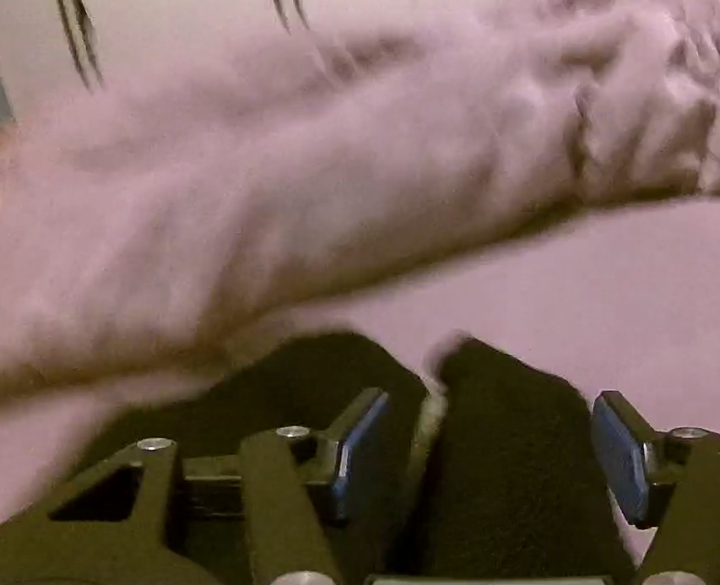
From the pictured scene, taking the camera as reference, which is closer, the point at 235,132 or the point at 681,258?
the point at 681,258

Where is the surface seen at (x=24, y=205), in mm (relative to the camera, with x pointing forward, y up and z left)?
(624, 88, 378)

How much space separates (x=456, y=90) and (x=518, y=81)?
52 millimetres

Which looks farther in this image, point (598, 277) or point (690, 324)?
point (598, 277)

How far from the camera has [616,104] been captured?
45.7 centimetres

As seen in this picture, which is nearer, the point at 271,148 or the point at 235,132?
the point at 271,148

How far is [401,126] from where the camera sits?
481 millimetres

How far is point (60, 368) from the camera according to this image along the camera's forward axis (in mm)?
505

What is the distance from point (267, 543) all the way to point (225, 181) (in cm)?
46.5

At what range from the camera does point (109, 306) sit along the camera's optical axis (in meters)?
0.49

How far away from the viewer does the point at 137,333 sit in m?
0.49

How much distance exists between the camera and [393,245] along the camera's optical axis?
19.00 inches

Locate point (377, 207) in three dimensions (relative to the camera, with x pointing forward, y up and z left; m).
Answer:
(0.472, 0.064, -0.013)

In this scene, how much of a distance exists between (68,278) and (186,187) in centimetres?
13.2

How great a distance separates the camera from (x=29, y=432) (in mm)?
485

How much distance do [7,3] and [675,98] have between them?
8.020 feet

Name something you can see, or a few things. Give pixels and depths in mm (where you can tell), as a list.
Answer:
- black garment (515,446)
- rumpled mauve duvet (397,159): 471 mm

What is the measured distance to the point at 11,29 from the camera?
203.1 cm
